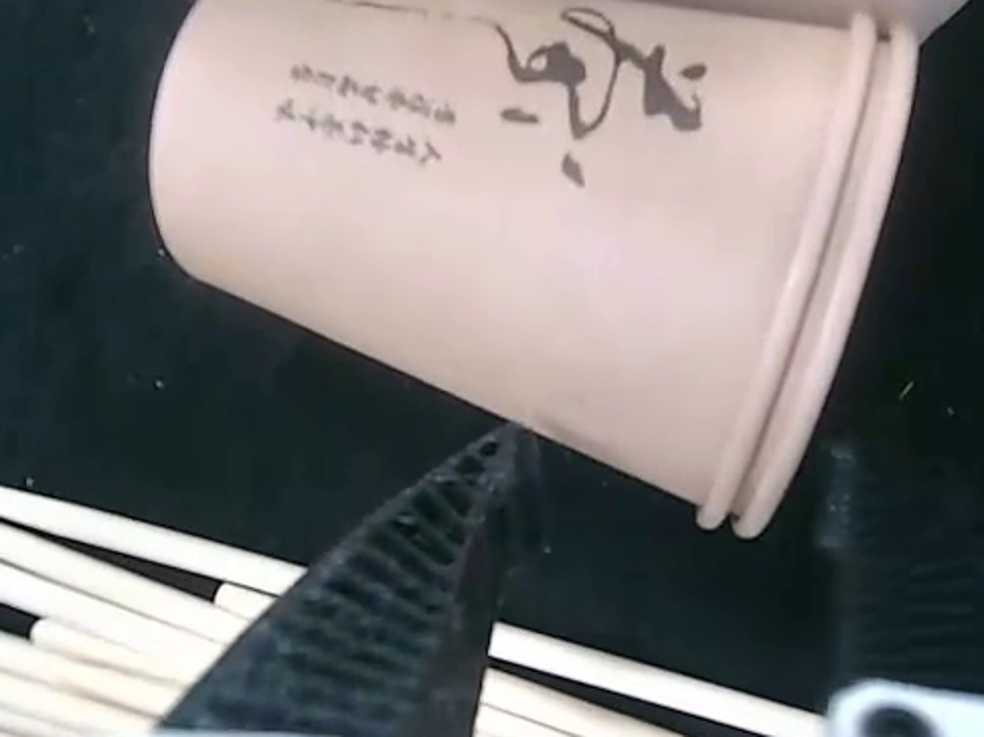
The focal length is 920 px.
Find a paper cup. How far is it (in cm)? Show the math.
Pixel: (592, 215)
Opposite edges: (163, 84), (857, 292)
Size in the image = sqrt((857 - 163)^2 + (292 - 84)^2) = 724 px
Physical size: about 9.7 cm
Distance from the camera = focal length * physical size / size in the image = 920 * 9.7 / 724 = 12.3 cm
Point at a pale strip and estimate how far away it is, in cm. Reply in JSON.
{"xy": [88, 527], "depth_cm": 15.8}
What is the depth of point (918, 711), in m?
0.076
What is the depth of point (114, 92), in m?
0.169
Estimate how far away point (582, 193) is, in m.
0.113
